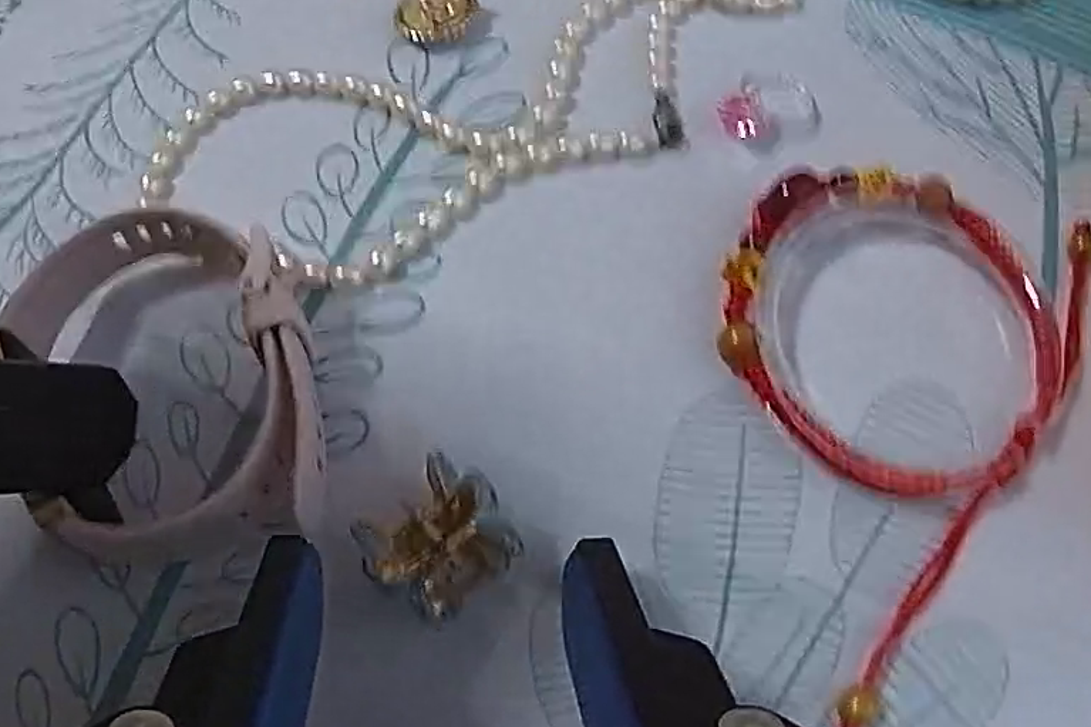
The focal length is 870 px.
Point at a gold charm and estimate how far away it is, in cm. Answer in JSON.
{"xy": [433, 16], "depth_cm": 18.5}
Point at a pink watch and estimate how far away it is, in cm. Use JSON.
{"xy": [273, 491], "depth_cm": 13.8}
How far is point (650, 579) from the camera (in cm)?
12.4
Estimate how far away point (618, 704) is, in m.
0.087
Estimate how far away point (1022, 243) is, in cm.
13.7
